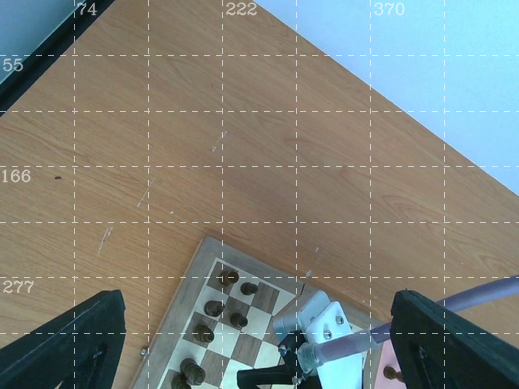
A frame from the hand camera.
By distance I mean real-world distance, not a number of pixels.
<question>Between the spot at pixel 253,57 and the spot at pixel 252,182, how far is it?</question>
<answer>21.4 cm.</answer>
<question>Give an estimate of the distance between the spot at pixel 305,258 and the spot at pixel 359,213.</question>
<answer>12.8 cm.</answer>
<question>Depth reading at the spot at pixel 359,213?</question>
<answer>51.0 cm.</answer>
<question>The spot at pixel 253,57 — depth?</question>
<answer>51.2 cm.</answer>
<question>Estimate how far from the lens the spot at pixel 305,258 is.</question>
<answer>45.2 cm.</answer>
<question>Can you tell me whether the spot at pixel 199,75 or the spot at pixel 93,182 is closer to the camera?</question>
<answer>The spot at pixel 93,182.</answer>
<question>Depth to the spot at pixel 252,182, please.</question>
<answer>45.1 cm.</answer>
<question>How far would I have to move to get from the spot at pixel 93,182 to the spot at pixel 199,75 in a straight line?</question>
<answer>21.6 cm.</answer>
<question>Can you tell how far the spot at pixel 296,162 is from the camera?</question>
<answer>48.9 cm.</answer>
